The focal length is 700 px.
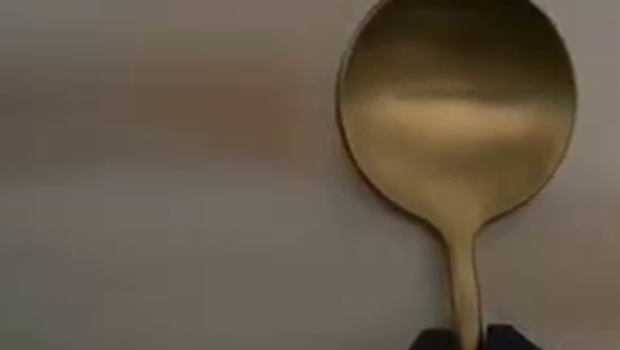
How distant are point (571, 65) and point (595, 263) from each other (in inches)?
1.40

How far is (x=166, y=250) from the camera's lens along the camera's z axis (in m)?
0.12

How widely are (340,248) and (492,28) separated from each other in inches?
1.84

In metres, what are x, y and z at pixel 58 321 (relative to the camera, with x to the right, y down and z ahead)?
(-0.040, 0.024, 0.118)

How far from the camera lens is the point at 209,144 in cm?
12.5

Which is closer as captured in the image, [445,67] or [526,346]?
[526,346]

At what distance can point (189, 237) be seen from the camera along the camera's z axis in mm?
121

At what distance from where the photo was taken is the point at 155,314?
11.7 cm

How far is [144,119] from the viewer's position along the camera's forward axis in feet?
0.42

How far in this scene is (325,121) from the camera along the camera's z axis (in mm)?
125

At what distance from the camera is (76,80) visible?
0.13 meters

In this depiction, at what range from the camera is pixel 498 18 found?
122 mm

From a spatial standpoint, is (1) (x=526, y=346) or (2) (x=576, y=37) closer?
(1) (x=526, y=346)

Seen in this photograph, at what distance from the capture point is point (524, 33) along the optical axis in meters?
0.12

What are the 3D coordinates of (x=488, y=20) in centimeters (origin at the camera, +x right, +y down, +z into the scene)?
(3.1, -2.7, 12.2)

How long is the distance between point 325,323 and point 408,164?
30 millimetres

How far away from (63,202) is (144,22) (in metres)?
0.04

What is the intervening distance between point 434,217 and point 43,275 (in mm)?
65

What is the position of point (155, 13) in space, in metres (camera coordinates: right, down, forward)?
(-0.027, -0.029, 0.134)
